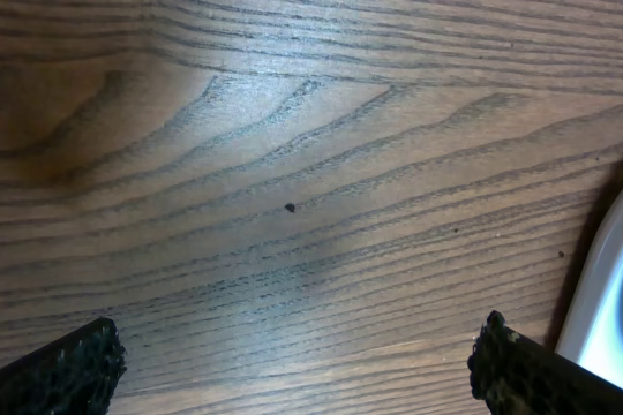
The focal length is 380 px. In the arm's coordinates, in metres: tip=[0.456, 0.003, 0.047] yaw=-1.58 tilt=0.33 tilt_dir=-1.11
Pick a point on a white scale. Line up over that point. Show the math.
White scale: pixel (617, 330)
Spot straight below the gripper: (261, 254)
Offset right in the picture ≈ 0.189 m
Offset up in the picture ≈ -0.060 m
Picture right, in the arm's axes = (cos(yaw), sin(yaw)) = (cos(-1.58), sin(-1.58)) = (-0.009, -1.000)
Picture up, in the arm's axes = (-sin(yaw), cos(yaw)) = (1.000, -0.009)
Move = offset right · picture right + offset up · picture up = 0.189 · (-0.009, -1.000) + (-0.060) · (1.000, -0.009) = (-0.062, -0.188) m
Goal = tip + move = (0.456, 0.003) + (-0.062, -0.188) = (0.394, -0.185) m
Length of the move = √((-0.062)² + (-0.188)²) = 0.198 m
Already lined up (within 0.02 m)? 0.198 ≥ 0.02, so no
